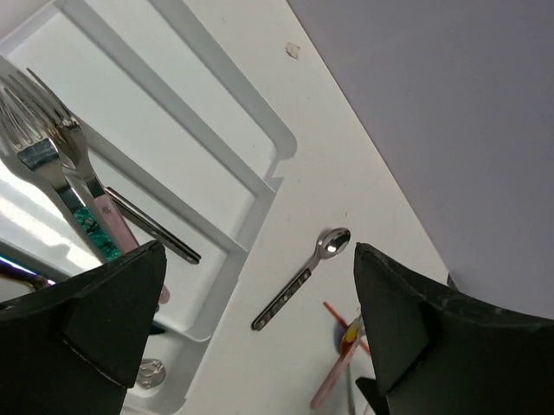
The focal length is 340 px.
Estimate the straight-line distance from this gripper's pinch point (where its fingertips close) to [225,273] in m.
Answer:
0.224

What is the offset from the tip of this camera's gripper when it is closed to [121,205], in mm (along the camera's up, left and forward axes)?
(22, 125, 148)

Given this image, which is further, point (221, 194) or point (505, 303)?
point (505, 303)

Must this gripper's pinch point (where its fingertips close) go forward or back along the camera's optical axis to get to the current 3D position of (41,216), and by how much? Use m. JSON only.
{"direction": "forward", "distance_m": 0.110}

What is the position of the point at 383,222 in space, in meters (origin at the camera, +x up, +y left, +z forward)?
(-0.023, -0.218, 0.651)

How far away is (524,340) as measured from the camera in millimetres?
48

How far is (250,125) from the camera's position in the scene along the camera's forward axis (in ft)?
1.378

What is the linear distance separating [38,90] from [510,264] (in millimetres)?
907

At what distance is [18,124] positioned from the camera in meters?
0.240

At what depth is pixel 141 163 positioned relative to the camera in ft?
1.048

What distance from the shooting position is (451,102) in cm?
51.1

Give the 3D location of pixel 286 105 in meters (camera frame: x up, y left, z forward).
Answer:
(0.146, -0.023, 0.474)

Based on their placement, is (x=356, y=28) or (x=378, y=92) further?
(x=378, y=92)

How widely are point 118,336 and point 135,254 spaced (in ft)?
0.095

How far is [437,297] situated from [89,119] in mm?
301

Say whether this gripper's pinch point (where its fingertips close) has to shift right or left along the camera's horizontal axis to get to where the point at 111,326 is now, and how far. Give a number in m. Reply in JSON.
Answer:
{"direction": "left", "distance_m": 0.042}

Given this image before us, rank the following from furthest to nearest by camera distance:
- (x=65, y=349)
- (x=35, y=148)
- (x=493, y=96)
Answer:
(x=493, y=96) > (x=35, y=148) > (x=65, y=349)

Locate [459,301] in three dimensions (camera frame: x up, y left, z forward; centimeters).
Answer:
(-2.2, -4.6, 8.2)

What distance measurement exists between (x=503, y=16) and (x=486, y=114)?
0.471 feet

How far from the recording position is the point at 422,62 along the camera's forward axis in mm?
481

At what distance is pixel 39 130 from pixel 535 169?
0.668 metres

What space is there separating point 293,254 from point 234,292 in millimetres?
144

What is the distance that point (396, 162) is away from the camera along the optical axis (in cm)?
65.8

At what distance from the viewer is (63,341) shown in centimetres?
7.8

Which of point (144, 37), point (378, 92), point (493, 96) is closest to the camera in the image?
point (144, 37)

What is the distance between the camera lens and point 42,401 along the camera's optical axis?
0.075 metres

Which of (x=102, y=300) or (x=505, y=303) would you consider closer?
(x=102, y=300)
